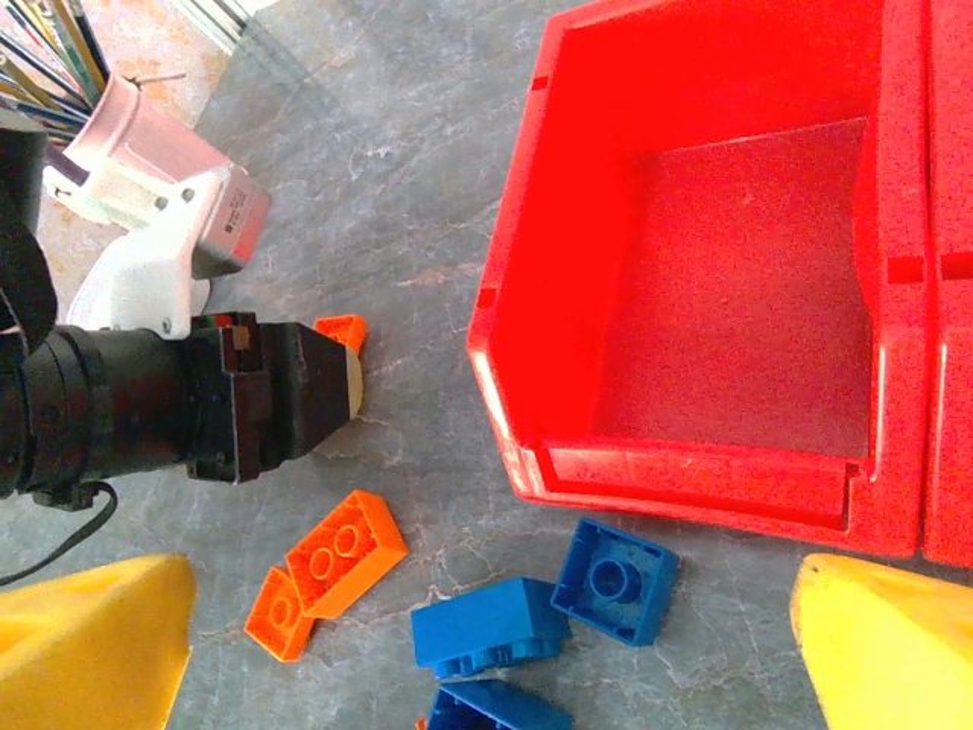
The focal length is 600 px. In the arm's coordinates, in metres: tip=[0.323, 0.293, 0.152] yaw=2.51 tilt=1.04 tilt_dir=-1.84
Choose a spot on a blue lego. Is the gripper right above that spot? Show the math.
Blue lego: pixel (616, 581)
Spot straight below the gripper: (705, 628)
Gap right in the image ≈ -0.024 m
Gap up in the image ≈ 0.014 m
Image right, in the arm's axes = (cos(yaw), sin(yaw)) = (cos(2.51), sin(2.51)) = (-0.807, 0.590)
Image up, in the arm's axes = (-sin(yaw), cos(yaw)) = (-0.590, -0.807)
Move = gap right · image right + gap up · image up = -0.024 · (-0.807, 0.590) + 0.014 · (-0.590, -0.807) = (0.011, -0.025) m
Target = tip + move = (0.323, 0.293) + (0.011, -0.025) = (0.334, 0.268) m
Length of the move = √(0.011² + (-0.025)²) = 0.027 m
Lined up (within 0.02 m)? 0.027 ≥ 0.02, so no
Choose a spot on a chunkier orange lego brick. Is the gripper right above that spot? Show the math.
Chunkier orange lego brick: pixel (350, 327)
Spot straight below the gripper: (705, 628)
Gap right in the image ≈ -0.164 m
Gap up in the image ≈ 0.158 m
Image right, in the arm's axes = (cos(yaw), sin(yaw)) = (cos(2.51), sin(2.51)) = (-0.807, 0.590)
Image up, in the arm's axes = (-sin(yaw), cos(yaw)) = (-0.590, -0.807)
Move = gap right · image right + gap up · image up = -0.164 · (-0.807, 0.590) + 0.158 · (-0.590, -0.807) = (0.039, -0.224) m
Target = tip + move = (0.323, 0.293) + (0.039, -0.224) = (0.362, 0.069) m
Length of the move = √(0.039² + (-0.224)²) = 0.227 m
Lined up (within 0.02 m)? 0.227 ≥ 0.02, so no
